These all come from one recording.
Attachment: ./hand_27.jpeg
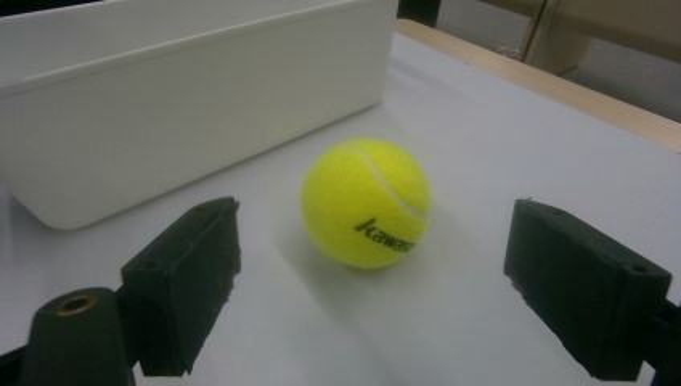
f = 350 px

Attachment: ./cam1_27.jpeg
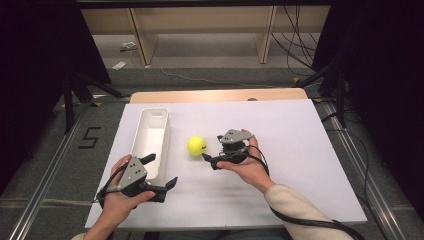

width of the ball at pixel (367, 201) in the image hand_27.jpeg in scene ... 6.4 centimeters.
